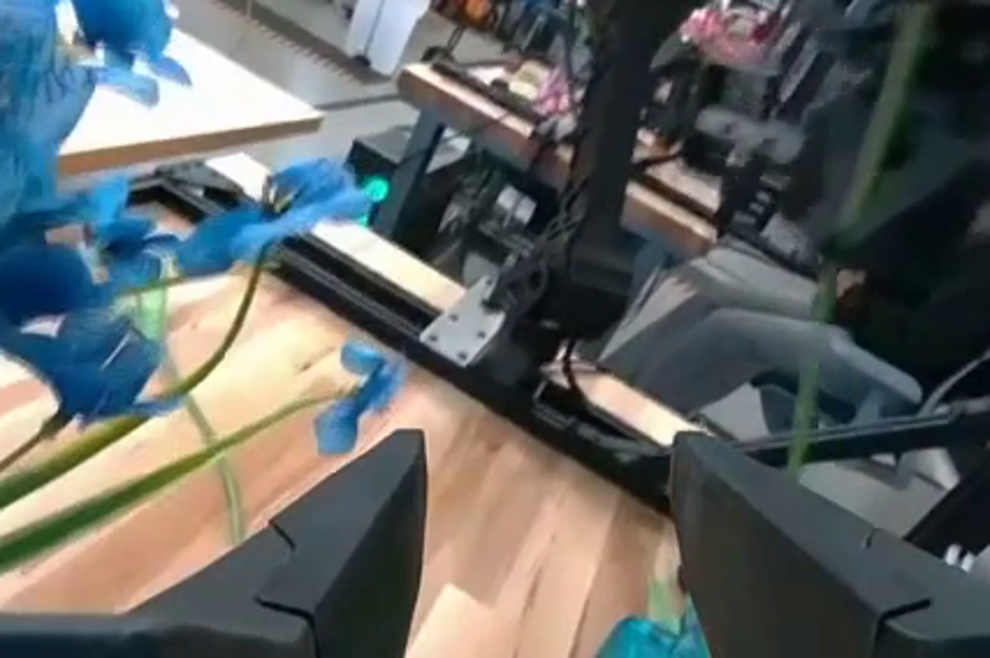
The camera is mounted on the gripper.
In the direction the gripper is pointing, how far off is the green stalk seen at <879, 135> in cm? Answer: 20.2 cm
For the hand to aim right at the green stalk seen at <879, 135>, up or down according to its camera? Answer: up
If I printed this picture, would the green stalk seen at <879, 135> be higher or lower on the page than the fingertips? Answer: higher
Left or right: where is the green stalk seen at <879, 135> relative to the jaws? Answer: right
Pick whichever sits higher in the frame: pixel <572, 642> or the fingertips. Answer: the fingertips
